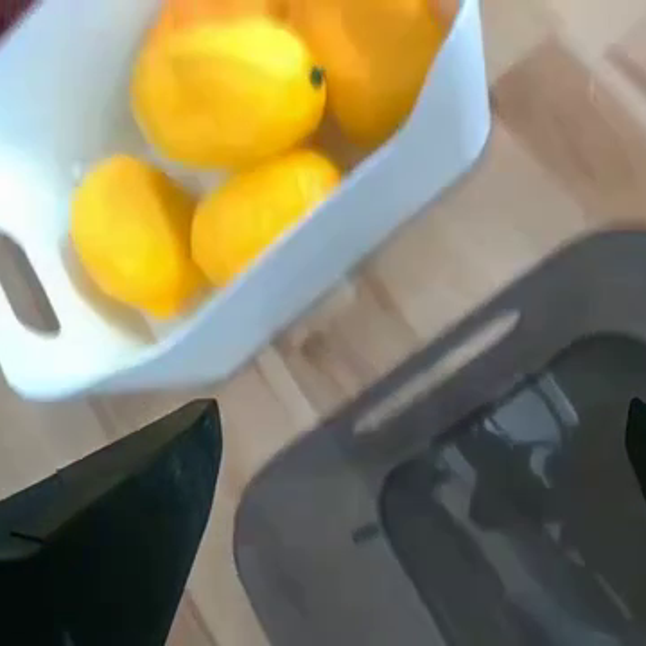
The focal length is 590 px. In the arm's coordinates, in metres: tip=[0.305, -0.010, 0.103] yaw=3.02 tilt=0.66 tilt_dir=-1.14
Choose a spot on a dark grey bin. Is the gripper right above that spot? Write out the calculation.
Dark grey bin: pixel (514, 469)
Spot straight below the gripper: (529, 431)
Error right in the image ≈ -0.006 m
Error up in the image ≈ -0.014 m
Image right, in the arm's axes = (cos(yaw), sin(yaw)) = (cos(3.02), sin(3.02)) = (-0.993, 0.121)
Image up, in the arm's axes = (-sin(yaw), cos(yaw)) = (-0.121, -0.993)
Move = error right * image right + error up * image up = -0.006 * (-0.993, 0.121) + (-0.014) * (-0.121, -0.993) = (0.008, 0.013) m
New position = tip + move = (0.305, -0.010) + (0.008, 0.013) = (0.313, 0.003) m
Length of the move = sqrt(0.008^2 + 0.013^2) = 0.015 m
Lined up (within 0.02 m)? 0.015 < 0.02, so yes
